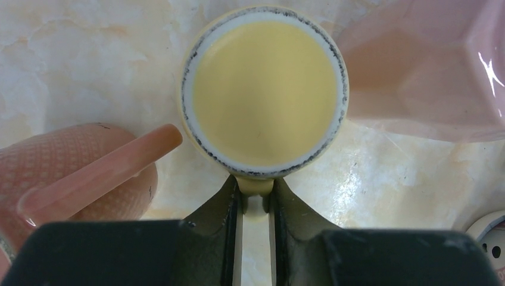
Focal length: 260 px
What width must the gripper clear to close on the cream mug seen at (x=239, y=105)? 6 cm
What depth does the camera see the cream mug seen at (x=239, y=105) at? 9 cm
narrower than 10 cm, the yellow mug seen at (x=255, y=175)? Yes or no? yes
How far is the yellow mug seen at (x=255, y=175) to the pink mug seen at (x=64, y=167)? 9 cm
